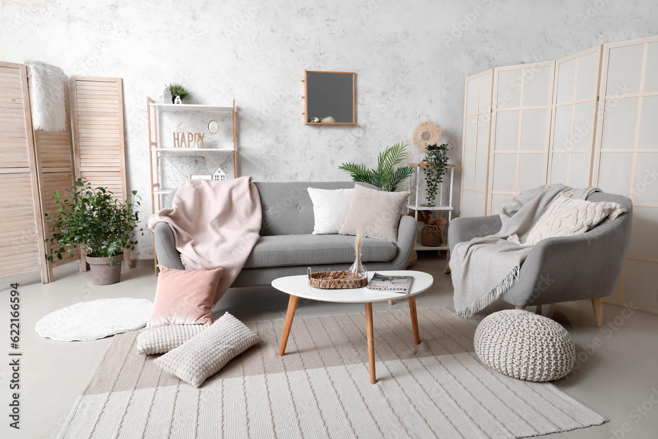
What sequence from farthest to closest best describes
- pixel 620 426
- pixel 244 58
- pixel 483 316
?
pixel 244 58
pixel 483 316
pixel 620 426

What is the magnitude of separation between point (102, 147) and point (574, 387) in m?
3.96

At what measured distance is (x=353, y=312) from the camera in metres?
2.81

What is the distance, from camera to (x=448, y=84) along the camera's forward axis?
14.3ft

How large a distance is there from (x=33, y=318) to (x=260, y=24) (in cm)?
302

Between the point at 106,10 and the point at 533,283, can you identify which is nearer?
the point at 533,283

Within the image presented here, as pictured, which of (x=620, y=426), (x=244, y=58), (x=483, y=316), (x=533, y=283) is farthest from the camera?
(x=244, y=58)

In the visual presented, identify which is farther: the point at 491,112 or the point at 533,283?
the point at 491,112

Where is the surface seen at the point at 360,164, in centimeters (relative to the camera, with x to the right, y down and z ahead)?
(32, -56, 427)

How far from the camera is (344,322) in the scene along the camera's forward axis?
2643 millimetres

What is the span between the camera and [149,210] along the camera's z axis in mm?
4004

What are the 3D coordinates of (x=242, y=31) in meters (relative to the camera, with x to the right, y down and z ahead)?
(-0.80, -1.75, 3.89)

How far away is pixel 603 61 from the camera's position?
2.88m

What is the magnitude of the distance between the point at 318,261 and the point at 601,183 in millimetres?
2084

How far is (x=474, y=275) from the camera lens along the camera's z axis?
2.61 m

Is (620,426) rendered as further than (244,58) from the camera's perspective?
No

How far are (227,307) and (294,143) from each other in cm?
183

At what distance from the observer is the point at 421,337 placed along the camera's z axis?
2.42 m

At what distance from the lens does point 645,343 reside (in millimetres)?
2357

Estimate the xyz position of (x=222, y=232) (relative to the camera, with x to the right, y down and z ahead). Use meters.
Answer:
(-0.77, 0.09, 3.03)

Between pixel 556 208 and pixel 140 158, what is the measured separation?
3490mm

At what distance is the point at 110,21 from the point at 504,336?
3.98 meters

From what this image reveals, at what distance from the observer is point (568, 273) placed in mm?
2318
